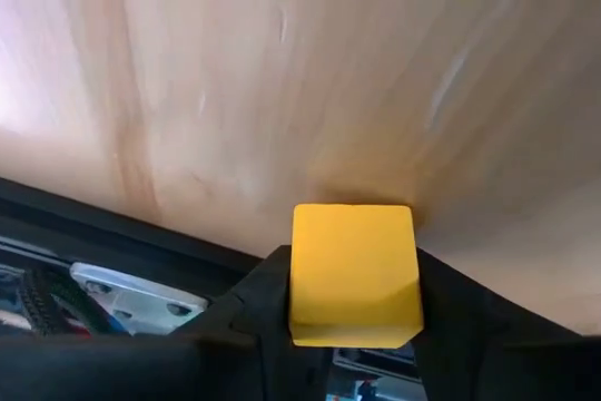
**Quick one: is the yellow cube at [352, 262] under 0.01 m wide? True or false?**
false

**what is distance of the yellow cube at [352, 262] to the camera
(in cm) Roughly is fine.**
8 cm

